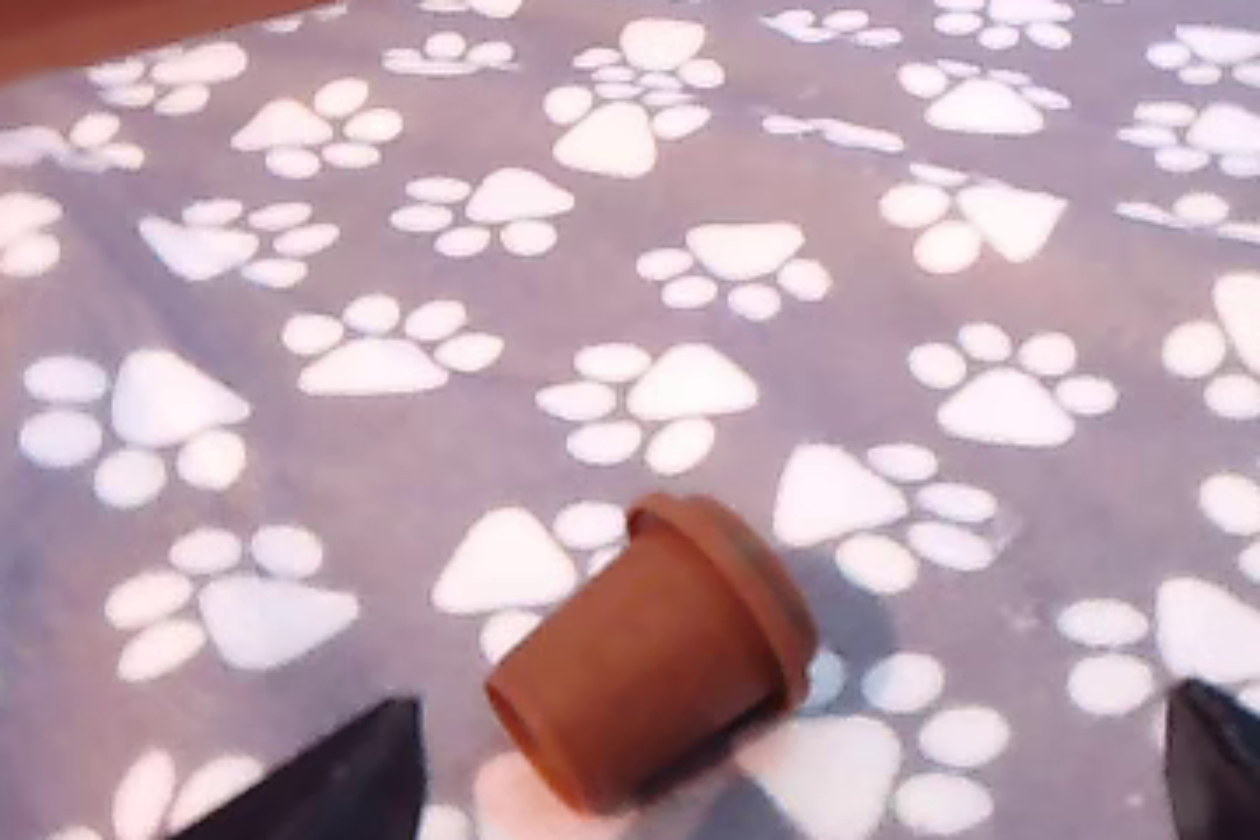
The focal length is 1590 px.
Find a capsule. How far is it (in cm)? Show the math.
Pixel: (649, 656)
Endpoints: (520, 752), (778, 558)
Span in the image = sqrt((778 - 520)**2 + (752 - 558)**2) = 323 px
Physical span ~ 3.7 cm
Distance = focal length * physical span / span in the image = 1590 * 3.7 / 323 = 18.2 cm
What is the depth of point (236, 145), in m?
0.314
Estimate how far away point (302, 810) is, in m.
0.109
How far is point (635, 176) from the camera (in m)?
0.303
